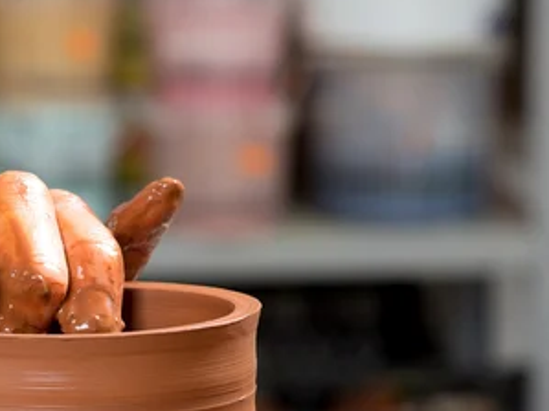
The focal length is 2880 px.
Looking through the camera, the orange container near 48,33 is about 10.0 ft away.
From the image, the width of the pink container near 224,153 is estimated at 0.5 ft.
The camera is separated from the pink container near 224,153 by 10.2 ft.
